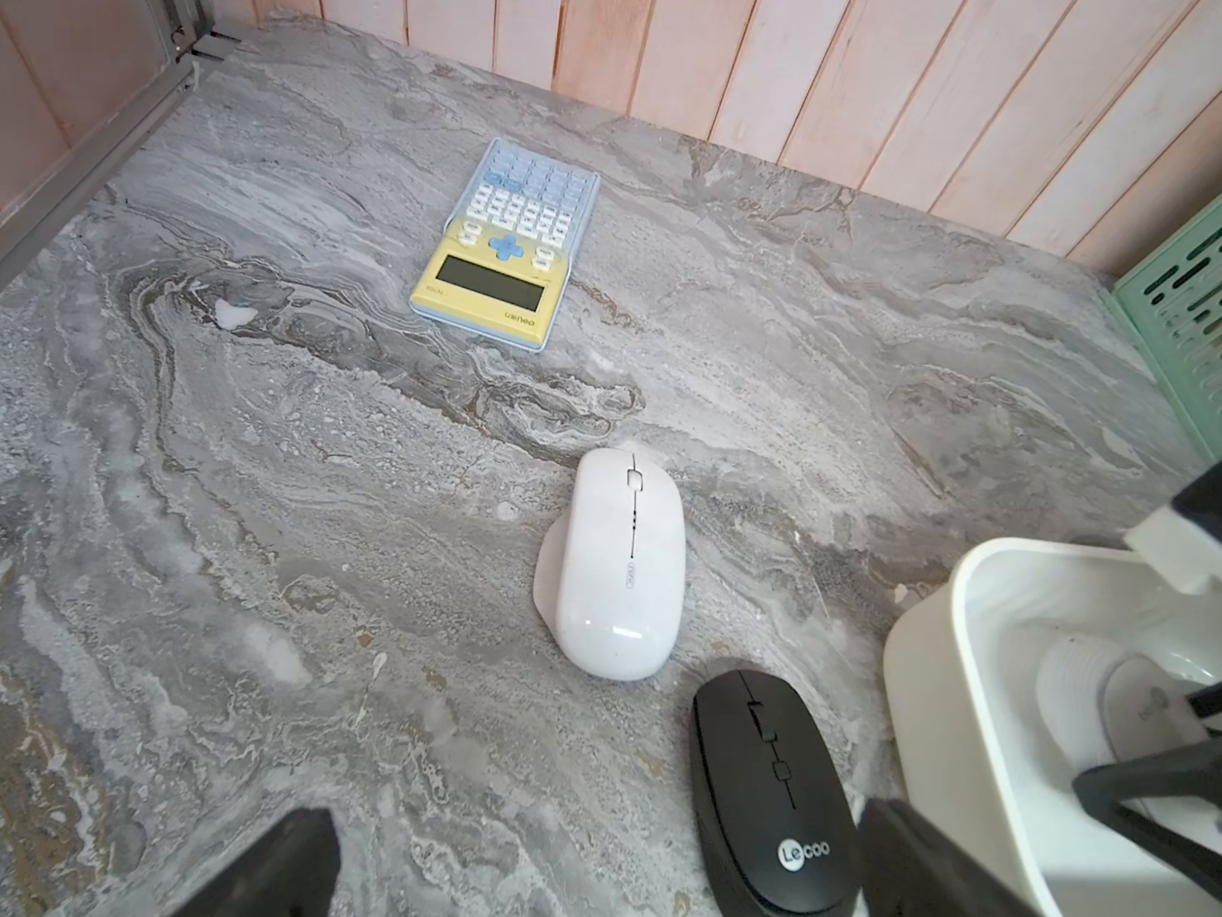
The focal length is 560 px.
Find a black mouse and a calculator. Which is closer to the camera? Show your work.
Black mouse: pixel (769, 807), depth ≈ 20.8 cm
Calculator: pixel (509, 243), depth ≈ 34.0 cm
Depths: 20.8 < 34.0
Closer: black mouse
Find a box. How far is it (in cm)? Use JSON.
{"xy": [935, 651], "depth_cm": 22.9}
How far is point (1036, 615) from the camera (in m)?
0.29
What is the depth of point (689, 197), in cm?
43.1
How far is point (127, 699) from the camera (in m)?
0.21
